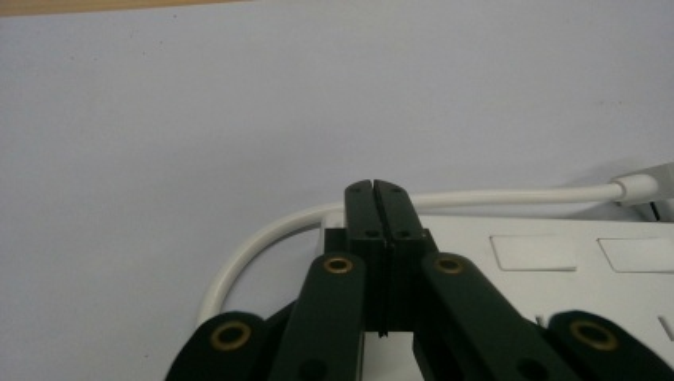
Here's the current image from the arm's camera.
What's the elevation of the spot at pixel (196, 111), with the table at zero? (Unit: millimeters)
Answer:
0mm
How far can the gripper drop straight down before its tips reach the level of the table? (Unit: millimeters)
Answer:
38mm
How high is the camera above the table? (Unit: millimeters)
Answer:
132mm
